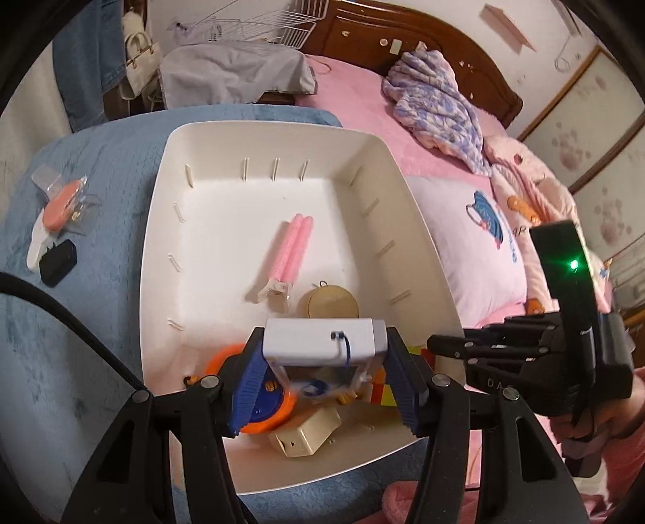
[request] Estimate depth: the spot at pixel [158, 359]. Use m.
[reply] about 0.138 meters
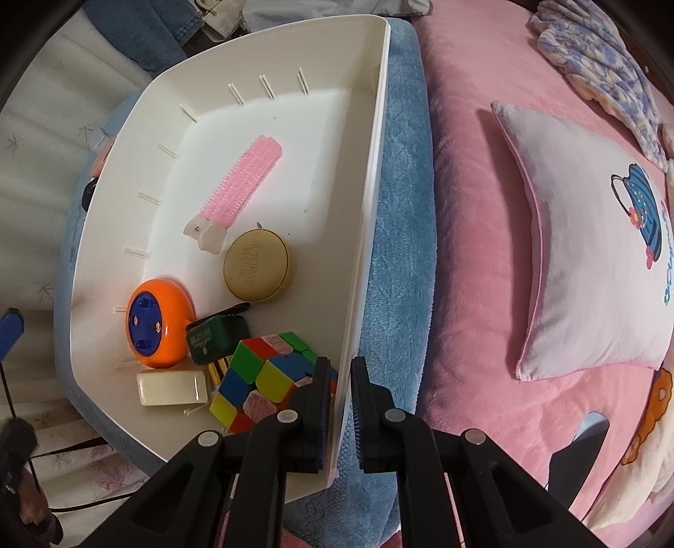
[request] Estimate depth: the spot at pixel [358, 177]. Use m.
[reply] about 0.181 meters
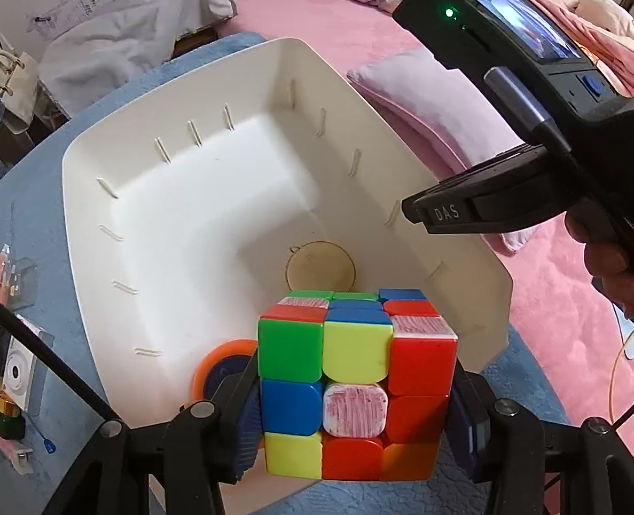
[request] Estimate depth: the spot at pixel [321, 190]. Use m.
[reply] about 0.294 meters
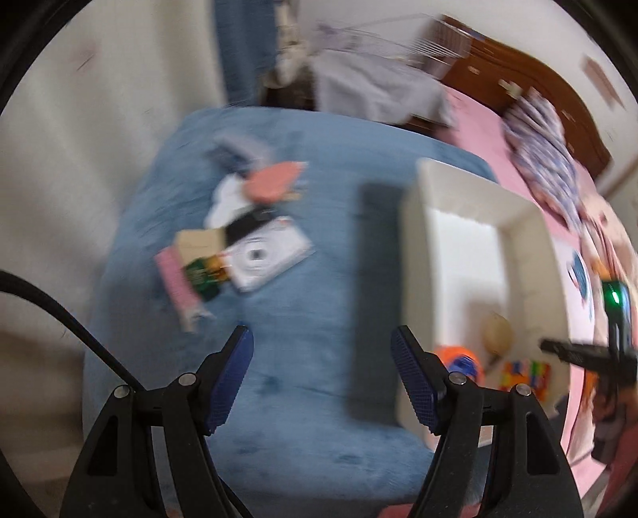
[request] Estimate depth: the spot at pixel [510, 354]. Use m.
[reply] about 0.257 meters
